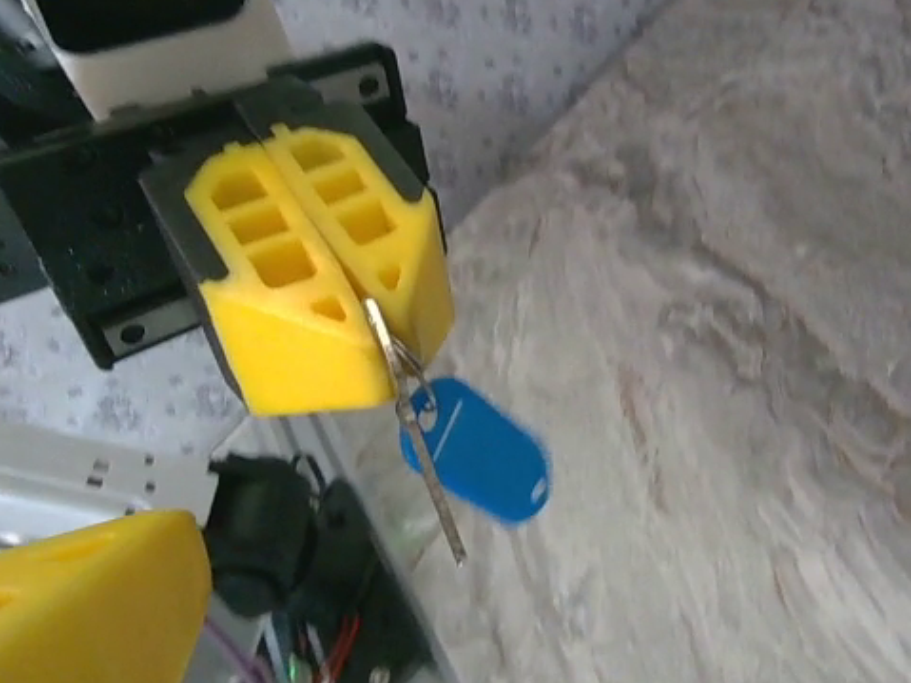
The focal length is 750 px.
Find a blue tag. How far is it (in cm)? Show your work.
Location: (491, 465)
Opposite edges: (447, 490), (506, 416)
Apparent size = sqrt((506 - 447)**2 + (490 - 416)**2) = 95 px
Actual size ~ 2.1 cm
Depth = focal length * actual size / apparent size = 750 * 2.1 / 95 = 16.6 cm
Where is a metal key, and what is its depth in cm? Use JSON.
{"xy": [398, 356], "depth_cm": 14.3}
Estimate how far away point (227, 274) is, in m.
0.143
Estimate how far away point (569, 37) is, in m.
0.846
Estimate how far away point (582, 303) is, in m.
0.618
